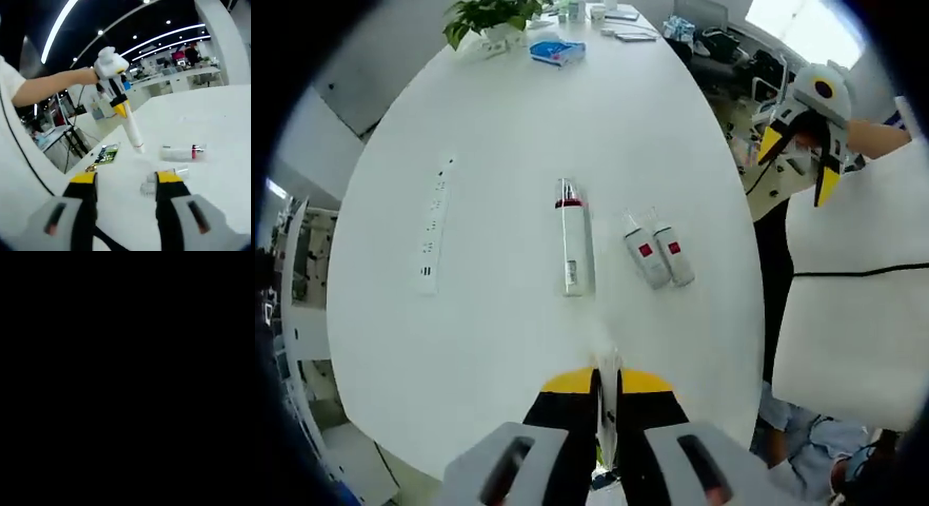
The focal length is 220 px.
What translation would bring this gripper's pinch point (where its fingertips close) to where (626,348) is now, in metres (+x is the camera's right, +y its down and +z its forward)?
(0.036, 0.061, 0.170)

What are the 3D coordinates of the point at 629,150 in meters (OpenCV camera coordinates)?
(0.048, -0.204, 0.351)

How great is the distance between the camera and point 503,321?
0.292 meters

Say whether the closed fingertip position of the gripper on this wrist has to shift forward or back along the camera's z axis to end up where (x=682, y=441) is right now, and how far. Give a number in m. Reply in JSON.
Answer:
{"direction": "back", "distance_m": 0.076}

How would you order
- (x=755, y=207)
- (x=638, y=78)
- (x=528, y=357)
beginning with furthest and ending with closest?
1. (x=755, y=207)
2. (x=638, y=78)
3. (x=528, y=357)

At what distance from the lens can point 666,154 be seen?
0.354 meters

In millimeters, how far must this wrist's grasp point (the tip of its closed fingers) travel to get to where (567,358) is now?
186

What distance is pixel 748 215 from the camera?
13.48 inches

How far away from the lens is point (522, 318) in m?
0.295

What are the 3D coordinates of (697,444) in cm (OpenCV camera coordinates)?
(2.8, 5.1, 4.5)

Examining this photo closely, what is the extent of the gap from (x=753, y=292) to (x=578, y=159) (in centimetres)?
37.5

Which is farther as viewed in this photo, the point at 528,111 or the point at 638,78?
the point at 638,78

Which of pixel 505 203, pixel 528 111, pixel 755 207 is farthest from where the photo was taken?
pixel 755 207

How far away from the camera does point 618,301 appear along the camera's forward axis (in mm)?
305

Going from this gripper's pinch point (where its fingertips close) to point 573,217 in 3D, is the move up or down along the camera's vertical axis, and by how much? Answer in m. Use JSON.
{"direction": "up", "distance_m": 0.116}

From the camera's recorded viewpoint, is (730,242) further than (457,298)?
Yes

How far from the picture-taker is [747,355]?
29.8 centimetres

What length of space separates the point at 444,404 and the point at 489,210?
350mm

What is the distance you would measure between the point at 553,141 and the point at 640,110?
192mm

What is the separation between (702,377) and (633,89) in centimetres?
59.8

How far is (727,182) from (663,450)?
435mm

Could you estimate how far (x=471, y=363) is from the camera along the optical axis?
0.277m

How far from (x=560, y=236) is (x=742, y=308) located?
311 millimetres

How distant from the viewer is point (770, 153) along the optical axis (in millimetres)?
155

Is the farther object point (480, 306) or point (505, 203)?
point (505, 203)

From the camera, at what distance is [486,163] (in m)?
0.336

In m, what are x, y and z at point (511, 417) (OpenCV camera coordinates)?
(-0.140, 0.231, 0.265)
